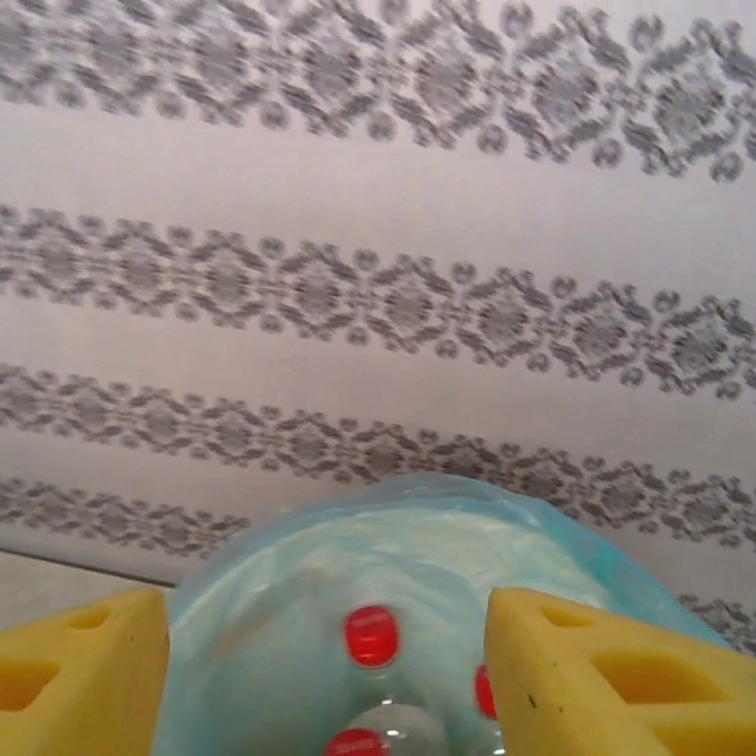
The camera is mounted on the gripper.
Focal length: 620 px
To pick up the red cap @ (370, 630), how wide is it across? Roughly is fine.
3cm
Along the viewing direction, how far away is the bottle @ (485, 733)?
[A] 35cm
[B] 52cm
[A]
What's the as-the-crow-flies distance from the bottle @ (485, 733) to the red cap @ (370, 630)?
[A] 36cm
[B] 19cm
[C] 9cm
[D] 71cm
[C]
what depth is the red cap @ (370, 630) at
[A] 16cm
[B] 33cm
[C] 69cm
[B]
